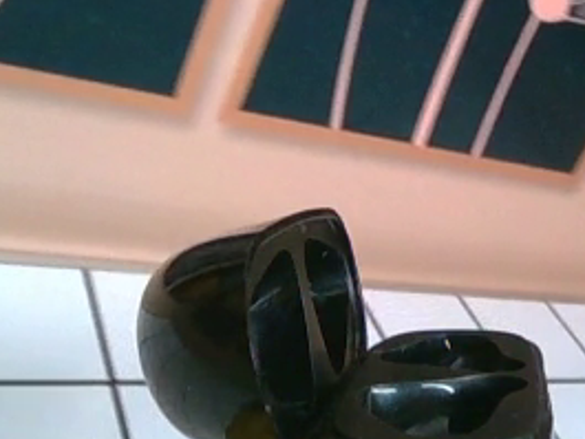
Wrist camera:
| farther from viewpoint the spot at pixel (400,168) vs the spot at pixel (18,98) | The spot at pixel (400,168) |
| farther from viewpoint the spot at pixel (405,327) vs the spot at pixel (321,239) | The spot at pixel (405,327) |
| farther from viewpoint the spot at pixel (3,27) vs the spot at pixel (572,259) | The spot at pixel (572,259) |
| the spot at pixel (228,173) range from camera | 60.6 cm |
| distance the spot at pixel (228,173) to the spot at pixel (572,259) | 35.8 cm |
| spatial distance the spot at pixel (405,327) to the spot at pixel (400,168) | 11.9 cm |
